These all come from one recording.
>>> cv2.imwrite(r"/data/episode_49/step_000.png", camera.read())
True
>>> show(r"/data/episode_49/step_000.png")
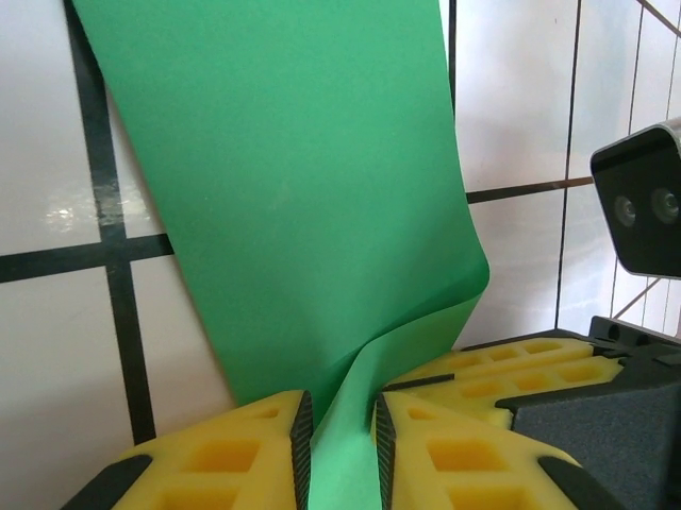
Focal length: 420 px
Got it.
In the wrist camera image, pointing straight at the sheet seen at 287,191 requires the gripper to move up.
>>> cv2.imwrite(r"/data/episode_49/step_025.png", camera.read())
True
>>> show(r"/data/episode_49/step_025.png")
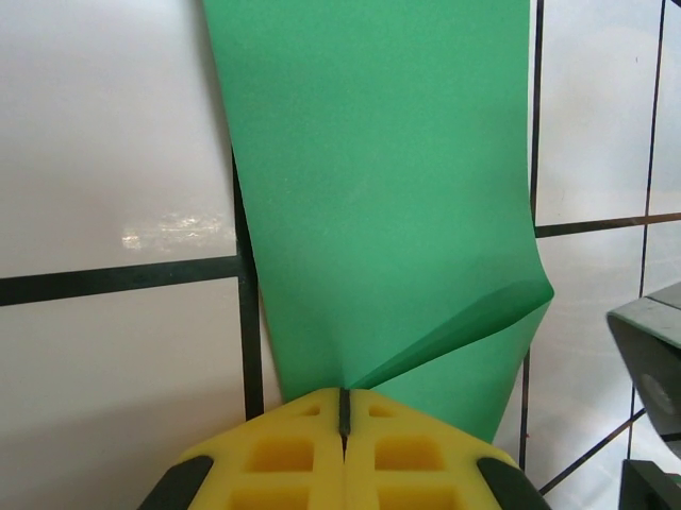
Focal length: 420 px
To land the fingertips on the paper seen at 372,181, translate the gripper zero inches right, two inches up and one inch forward.
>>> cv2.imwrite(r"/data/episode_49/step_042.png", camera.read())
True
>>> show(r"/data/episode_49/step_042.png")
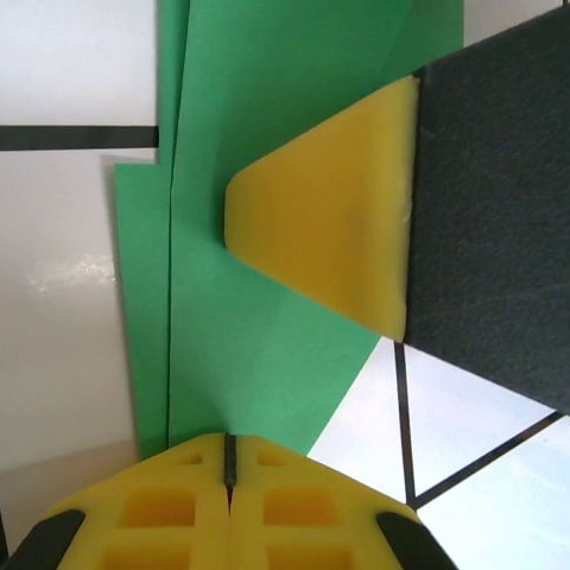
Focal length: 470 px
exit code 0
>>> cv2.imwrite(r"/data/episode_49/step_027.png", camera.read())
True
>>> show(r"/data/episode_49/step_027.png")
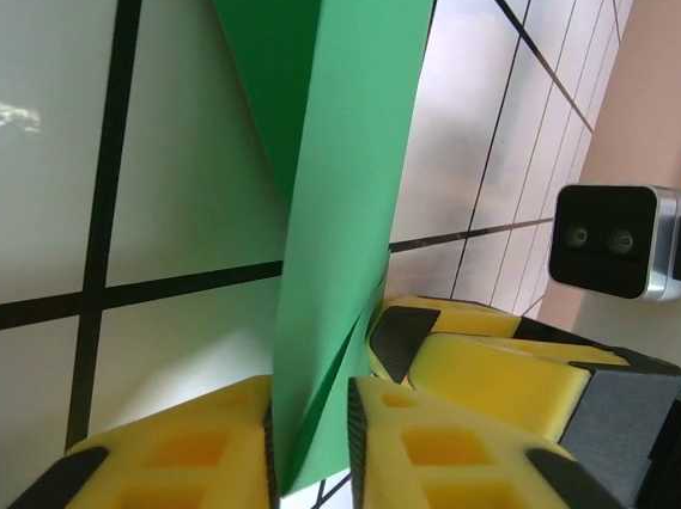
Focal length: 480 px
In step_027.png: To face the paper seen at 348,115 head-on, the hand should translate zero inches right and two inches up.
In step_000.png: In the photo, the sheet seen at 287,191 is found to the left of the gripper.
